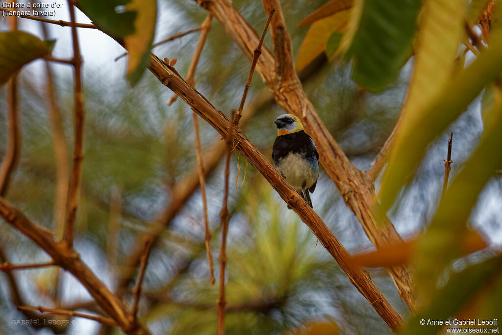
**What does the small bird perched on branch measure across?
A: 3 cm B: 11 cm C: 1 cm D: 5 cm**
D

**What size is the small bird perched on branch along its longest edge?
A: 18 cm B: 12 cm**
B

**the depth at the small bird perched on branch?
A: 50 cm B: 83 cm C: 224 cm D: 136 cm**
B

